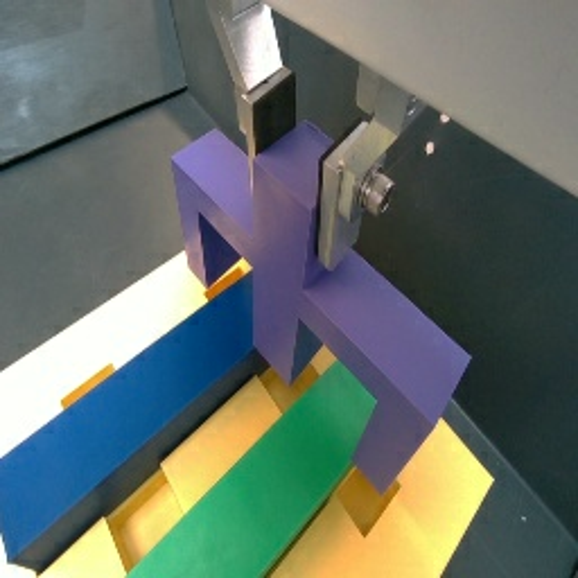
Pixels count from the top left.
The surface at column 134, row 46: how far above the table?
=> about 4 cm
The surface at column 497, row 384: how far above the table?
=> about 3 cm
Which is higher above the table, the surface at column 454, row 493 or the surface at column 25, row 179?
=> the surface at column 454, row 493
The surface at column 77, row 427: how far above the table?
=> about 8 cm
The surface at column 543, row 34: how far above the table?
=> about 24 cm
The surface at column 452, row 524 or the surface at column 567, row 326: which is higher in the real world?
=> the surface at column 567, row 326
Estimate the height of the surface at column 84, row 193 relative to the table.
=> about 0 cm
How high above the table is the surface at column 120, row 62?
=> about 4 cm
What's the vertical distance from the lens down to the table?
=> about 26 cm
